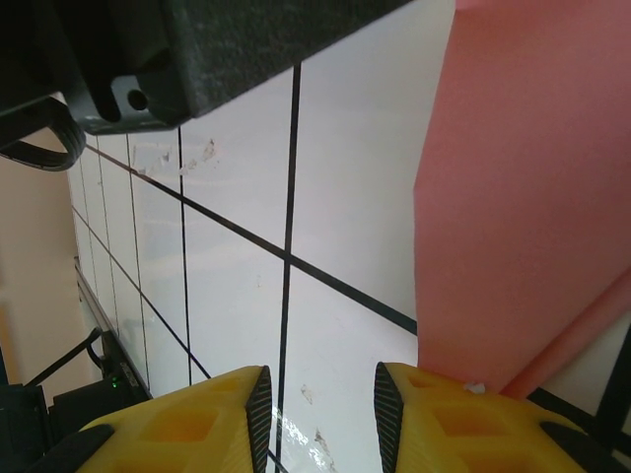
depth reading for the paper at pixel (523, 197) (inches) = 3
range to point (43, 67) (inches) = 2
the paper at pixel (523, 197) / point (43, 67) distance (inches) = 3
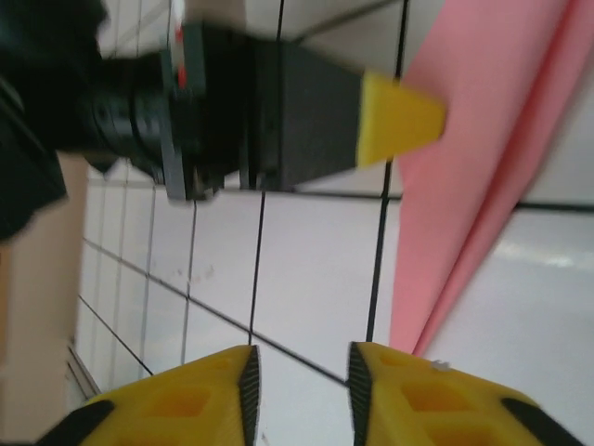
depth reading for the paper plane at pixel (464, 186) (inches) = 6
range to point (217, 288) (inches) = 12
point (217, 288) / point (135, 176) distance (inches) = 9
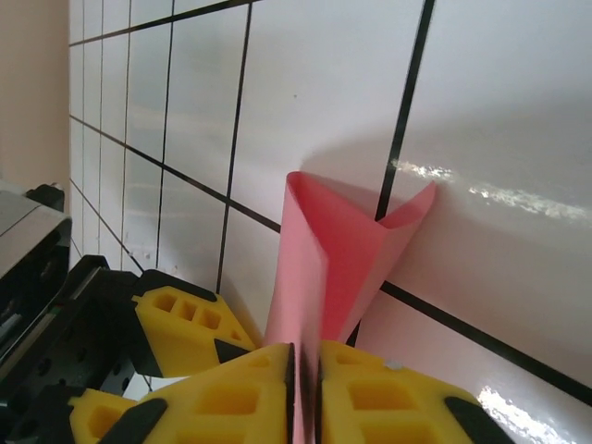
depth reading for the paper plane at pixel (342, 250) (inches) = 5
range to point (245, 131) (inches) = 7
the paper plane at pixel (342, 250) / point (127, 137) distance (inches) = 11
